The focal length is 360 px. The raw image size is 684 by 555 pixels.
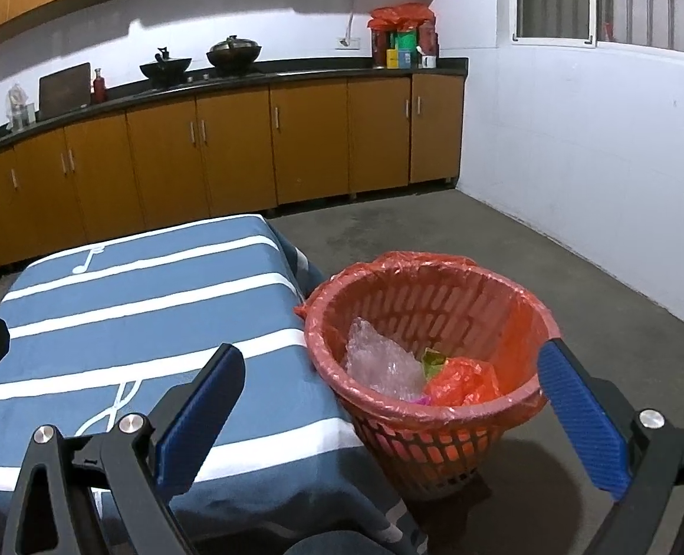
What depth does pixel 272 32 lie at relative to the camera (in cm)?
189.1

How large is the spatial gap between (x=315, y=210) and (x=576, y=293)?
1.437 meters

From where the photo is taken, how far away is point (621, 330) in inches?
38.74

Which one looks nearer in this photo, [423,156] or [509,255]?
[509,255]

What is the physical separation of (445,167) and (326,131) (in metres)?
0.821

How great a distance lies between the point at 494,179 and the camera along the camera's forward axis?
6.274ft

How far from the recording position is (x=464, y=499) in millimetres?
625

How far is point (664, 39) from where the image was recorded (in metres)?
0.805

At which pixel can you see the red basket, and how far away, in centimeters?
(428,425), 27.1 centimeters

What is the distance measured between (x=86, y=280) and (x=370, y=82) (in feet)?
5.657

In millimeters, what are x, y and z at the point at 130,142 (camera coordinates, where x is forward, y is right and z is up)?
(1489, -1075, 626)

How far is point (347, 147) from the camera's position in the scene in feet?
6.195

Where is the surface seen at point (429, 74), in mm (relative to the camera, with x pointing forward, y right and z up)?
(1808, 478, 1163)

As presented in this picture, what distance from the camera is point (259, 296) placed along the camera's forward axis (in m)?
0.449

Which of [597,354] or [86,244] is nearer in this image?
[597,354]

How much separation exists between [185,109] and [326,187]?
2.891ft

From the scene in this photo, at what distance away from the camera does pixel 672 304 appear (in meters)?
1.005

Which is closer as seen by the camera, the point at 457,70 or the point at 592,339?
the point at 592,339

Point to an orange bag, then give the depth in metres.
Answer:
[461, 381], 0.373 metres
